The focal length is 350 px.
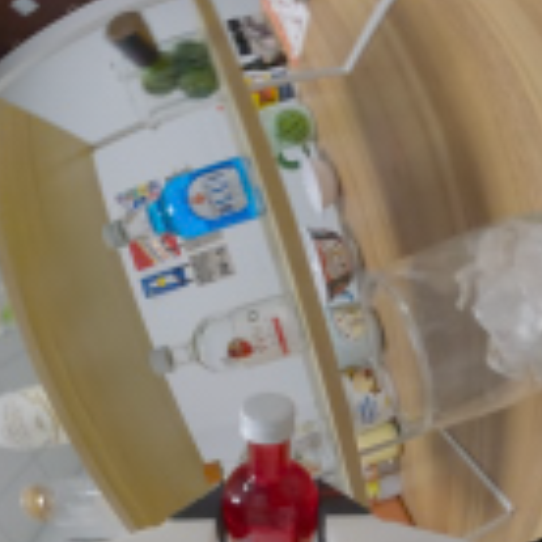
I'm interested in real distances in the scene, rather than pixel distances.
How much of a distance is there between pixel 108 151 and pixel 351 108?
6.532 feet

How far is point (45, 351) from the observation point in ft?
0.59

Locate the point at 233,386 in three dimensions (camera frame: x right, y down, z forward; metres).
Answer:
(-0.235, 0.727, 2.070)

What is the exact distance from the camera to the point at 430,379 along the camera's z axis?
8.8cm

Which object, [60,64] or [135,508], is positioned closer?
[135,508]

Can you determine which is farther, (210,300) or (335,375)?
(210,300)

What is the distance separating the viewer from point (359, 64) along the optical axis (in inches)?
12.84

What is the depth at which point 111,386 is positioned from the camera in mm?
246

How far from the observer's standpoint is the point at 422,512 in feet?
1.70

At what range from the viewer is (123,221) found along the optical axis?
0.650 feet

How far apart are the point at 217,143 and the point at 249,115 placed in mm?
1946

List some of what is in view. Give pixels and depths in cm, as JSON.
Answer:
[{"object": "blue carton", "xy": [206, 198], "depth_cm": 18.3}, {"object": "wooden counter", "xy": [469, 96], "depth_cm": 18.4}, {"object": "red label", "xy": [229, 343], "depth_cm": 19.3}, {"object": "white cap", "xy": [269, 418], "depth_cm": 8.9}]

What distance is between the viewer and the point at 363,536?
6.9 centimetres

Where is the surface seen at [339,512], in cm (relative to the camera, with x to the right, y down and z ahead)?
(2.3, 7.4, 8.6)

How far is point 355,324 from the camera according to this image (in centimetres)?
58.5

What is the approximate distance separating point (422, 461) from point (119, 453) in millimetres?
509

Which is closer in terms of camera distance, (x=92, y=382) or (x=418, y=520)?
(x=92, y=382)

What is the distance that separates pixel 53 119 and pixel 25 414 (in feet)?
8.19
